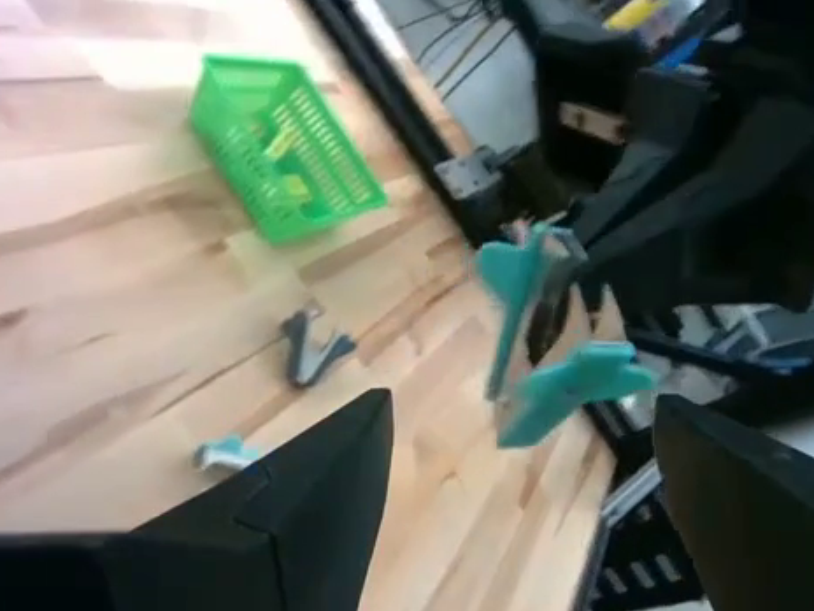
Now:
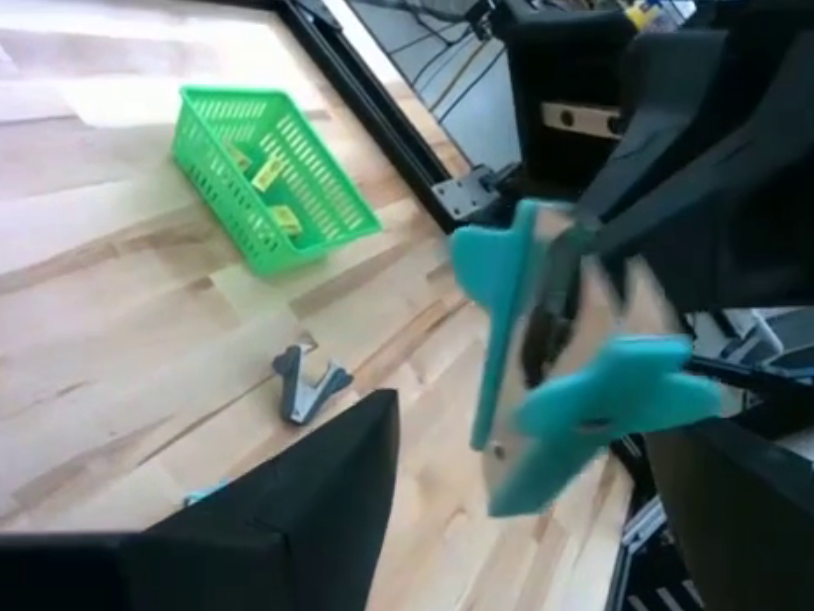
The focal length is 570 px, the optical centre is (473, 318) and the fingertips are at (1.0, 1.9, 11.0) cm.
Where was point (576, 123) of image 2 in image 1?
[587, 125]
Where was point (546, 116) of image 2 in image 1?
[562, 115]
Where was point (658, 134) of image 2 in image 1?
[649, 162]
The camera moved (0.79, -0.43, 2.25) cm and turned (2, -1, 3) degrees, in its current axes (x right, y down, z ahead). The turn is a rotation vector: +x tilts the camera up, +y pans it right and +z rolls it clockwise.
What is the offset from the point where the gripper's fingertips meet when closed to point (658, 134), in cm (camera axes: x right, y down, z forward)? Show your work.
In image 1: (649, 162)
Lens distortion: too large to triangulate
Depth by eye ≈ 13.2 cm
Right of the camera = (x − centre x) × depth ÷ focal length = (658 − 473) × 13.2 ÷ 570 = 4.3 cm
Down from the camera = (y − centre y) × depth ÷ focal length = (134 − 318) × 13.2 ÷ 570 = -4.3 cm
Offset = (right, down, depth) − fingertips = (4.3, -4.3, 13.2) − (1.0, 1.9, 11.0) = (3.3, -6.2, 2.2) cm
If I closed now, would that point be between the fingertips? no
